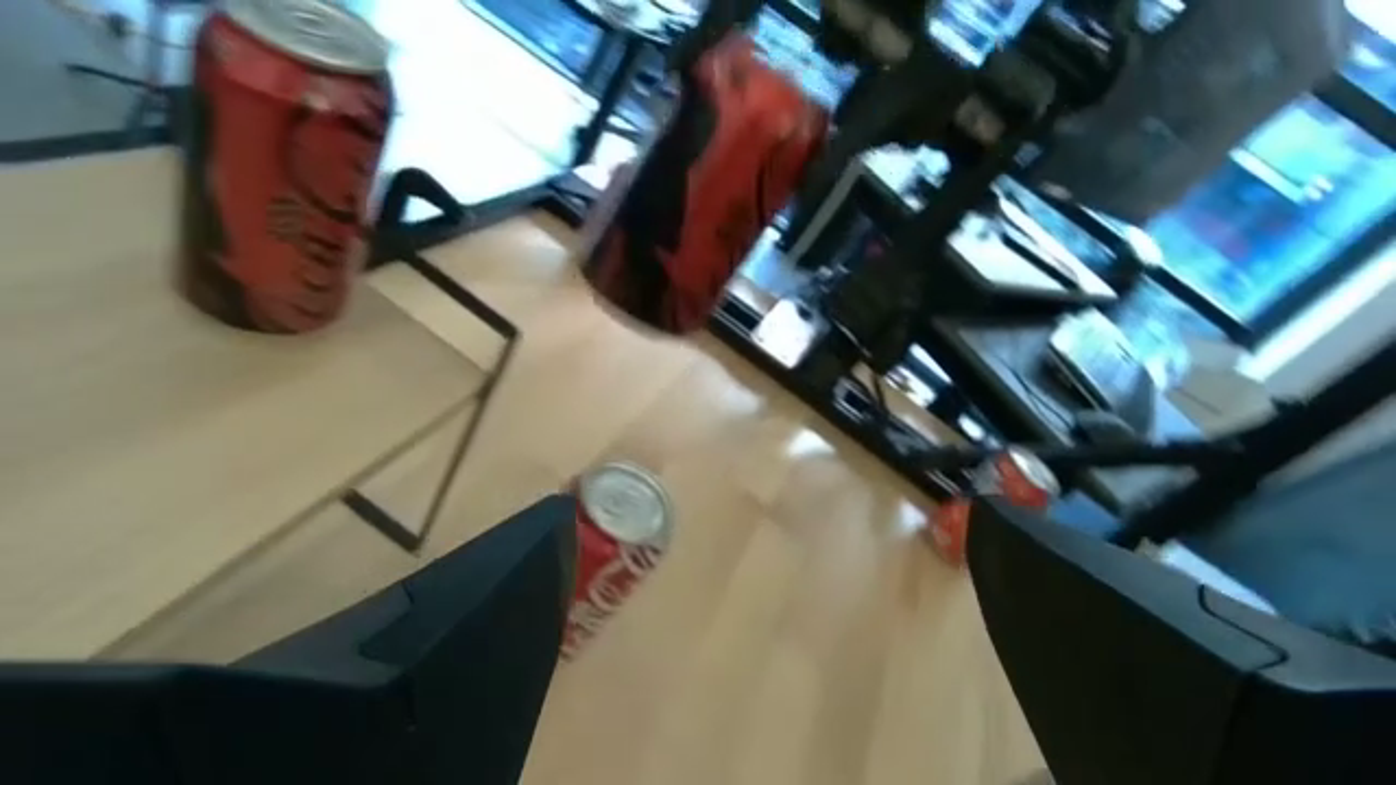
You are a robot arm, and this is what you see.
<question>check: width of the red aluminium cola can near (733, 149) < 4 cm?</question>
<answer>no</answer>
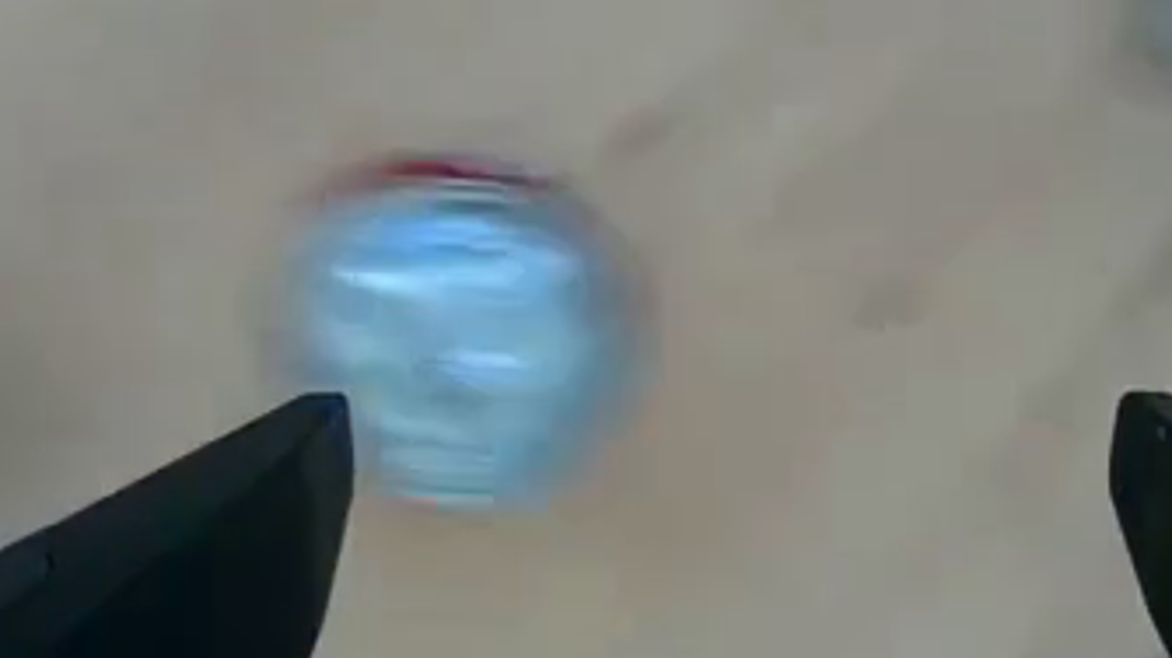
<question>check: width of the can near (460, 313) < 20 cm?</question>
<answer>yes</answer>
